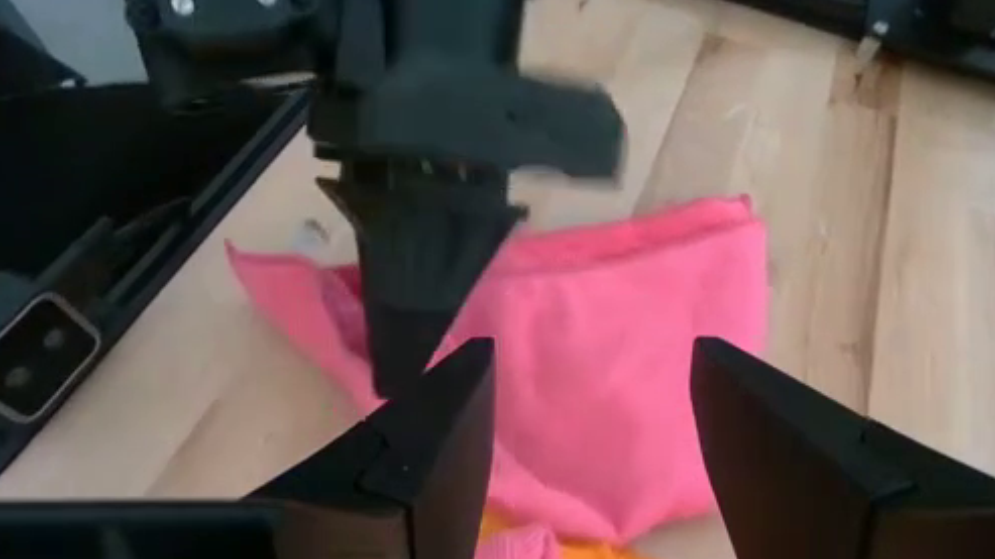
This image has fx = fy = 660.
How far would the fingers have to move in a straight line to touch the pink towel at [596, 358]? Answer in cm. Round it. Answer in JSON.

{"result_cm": 20}

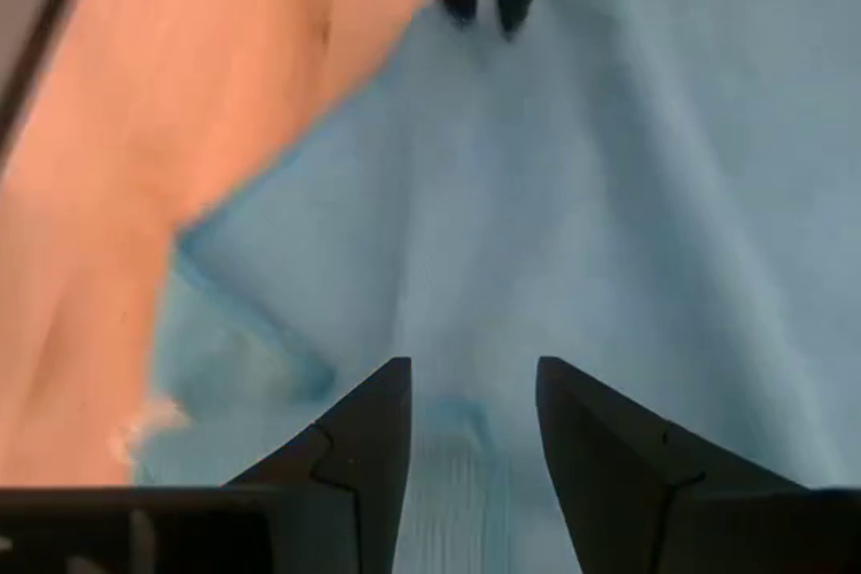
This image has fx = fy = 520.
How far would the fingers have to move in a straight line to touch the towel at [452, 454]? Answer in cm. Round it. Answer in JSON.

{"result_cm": 6}

